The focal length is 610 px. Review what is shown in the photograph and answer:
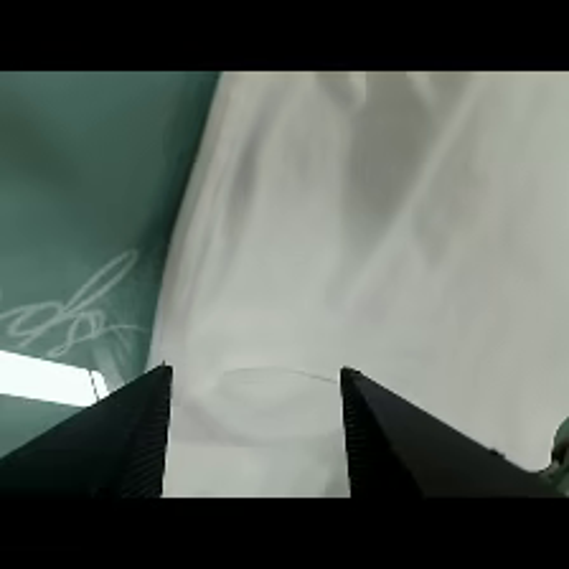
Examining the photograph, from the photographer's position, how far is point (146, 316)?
0.21 m

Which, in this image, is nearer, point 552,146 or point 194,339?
point 194,339

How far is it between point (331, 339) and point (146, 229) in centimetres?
13.3

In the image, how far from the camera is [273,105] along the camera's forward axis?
20.3 centimetres

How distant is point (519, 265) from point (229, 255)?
0.789ft

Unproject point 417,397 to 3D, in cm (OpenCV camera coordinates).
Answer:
(10.1, 6.8, 40.3)

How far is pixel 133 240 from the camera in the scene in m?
0.19

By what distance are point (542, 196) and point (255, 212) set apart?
21.5 centimetres

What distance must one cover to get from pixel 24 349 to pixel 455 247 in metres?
0.23

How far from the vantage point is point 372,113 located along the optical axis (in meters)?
0.23

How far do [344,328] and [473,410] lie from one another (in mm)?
229

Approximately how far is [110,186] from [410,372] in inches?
9.89

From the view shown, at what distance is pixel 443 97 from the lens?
0.836 feet

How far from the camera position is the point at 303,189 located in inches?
9.10

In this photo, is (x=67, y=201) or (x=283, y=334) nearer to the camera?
(x=67, y=201)

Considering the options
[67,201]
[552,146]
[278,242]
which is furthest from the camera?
[552,146]

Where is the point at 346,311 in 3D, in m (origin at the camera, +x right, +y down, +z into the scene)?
(0.039, 0.008, 0.293)

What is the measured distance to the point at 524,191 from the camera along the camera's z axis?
0.34 meters

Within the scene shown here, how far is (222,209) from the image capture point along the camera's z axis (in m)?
0.21

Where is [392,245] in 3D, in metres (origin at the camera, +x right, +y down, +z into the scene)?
(0.060, -0.023, 0.287)

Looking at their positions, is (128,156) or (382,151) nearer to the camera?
(128,156)

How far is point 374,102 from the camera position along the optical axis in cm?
23.2

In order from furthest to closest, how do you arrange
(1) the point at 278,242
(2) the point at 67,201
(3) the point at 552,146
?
(3) the point at 552,146
(1) the point at 278,242
(2) the point at 67,201
